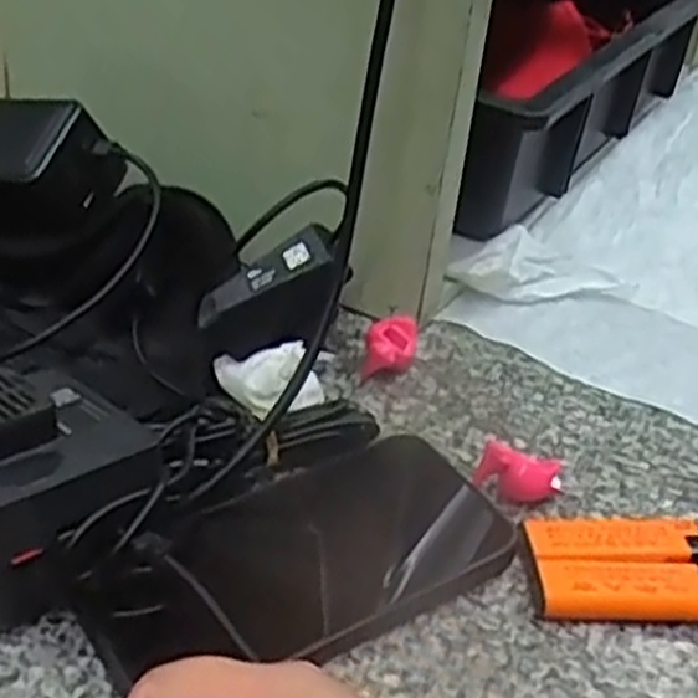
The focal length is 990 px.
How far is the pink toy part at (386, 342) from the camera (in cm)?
50.5
